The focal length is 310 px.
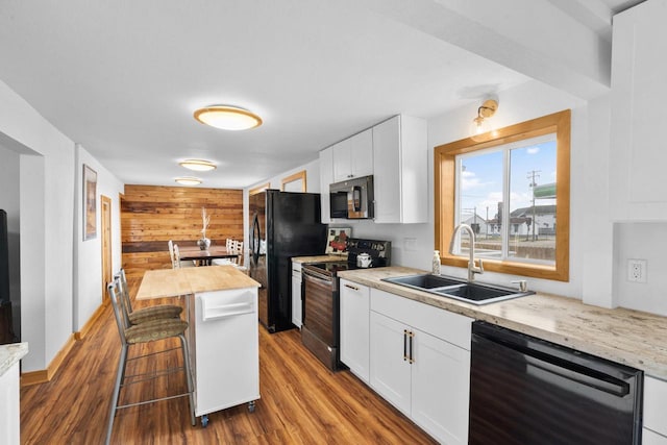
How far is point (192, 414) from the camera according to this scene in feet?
6.77

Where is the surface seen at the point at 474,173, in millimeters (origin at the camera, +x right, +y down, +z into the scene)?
(1148, -398, 2527)

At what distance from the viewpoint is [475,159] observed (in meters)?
2.52

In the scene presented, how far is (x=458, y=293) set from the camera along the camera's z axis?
221 cm

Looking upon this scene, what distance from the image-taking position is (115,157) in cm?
440

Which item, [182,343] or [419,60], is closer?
[419,60]

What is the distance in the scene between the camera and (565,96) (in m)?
1.83

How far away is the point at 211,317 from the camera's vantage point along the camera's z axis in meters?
2.01

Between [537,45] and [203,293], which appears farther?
[203,293]

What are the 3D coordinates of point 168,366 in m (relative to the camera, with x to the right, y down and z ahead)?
(-1.56, 1.35, 2.93)

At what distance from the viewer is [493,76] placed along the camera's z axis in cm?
193

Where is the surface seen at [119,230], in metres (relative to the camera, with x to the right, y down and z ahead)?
(-4.83, 0.19, 7.01)

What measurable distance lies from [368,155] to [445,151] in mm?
732

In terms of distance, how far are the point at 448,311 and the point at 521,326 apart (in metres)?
0.41

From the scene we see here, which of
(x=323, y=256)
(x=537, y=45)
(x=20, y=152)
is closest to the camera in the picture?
(x=537, y=45)

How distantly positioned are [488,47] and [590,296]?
4.58 ft

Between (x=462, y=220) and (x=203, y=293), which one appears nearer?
(x=203, y=293)

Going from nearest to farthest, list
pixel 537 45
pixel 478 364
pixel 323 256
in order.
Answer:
pixel 537 45 → pixel 478 364 → pixel 323 256

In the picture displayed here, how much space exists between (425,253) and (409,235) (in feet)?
0.88

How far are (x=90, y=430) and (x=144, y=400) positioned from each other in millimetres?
373

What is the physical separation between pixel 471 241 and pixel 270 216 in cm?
235

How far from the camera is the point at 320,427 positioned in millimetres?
2021

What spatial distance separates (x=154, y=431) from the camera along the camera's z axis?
1972 mm
